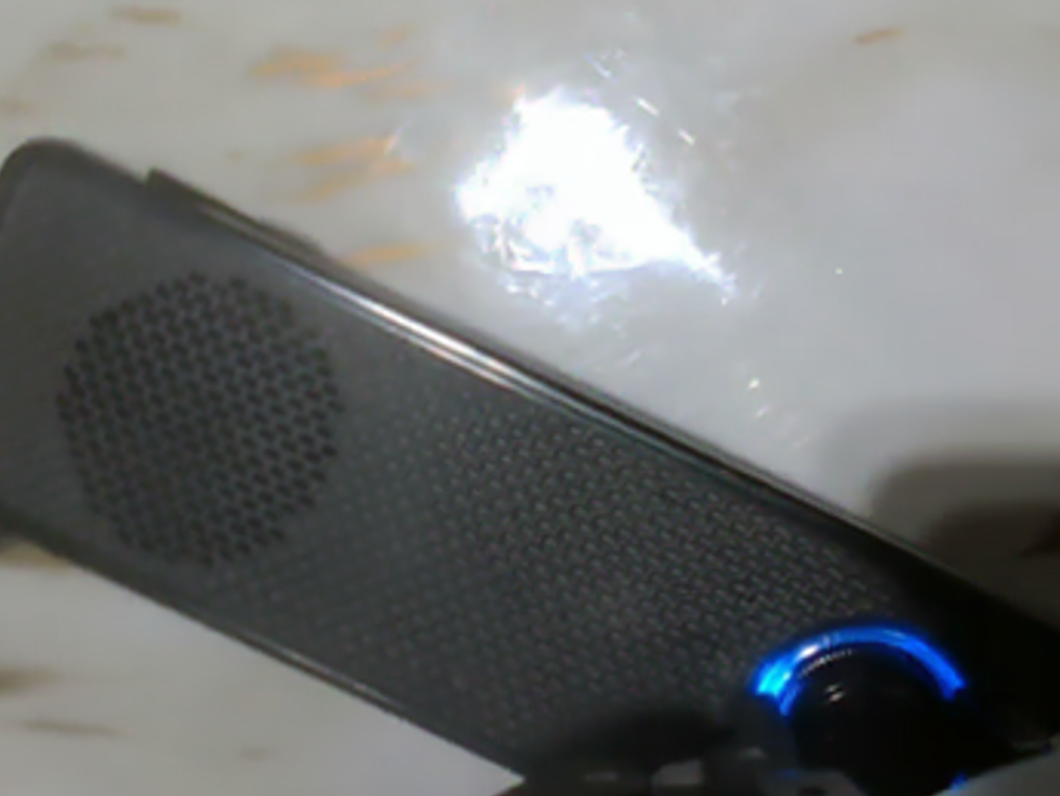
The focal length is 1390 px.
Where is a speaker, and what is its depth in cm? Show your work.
Position in the image: (290, 496)
Endpoints: (472, 747), (630, 414)
Span in the image = √((630 − 472)² + (747 − 414)²) = 369 px
Physical span ≈ 6.2 cm
Distance from the camera = focal length × physical span / span in the image = 1390 × 6.2 / 369 = 23.4 cm
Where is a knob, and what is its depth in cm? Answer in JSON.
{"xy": [855, 680], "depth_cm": 21.7}
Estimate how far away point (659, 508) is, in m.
0.226
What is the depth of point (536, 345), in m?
0.271
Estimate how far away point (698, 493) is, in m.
0.226
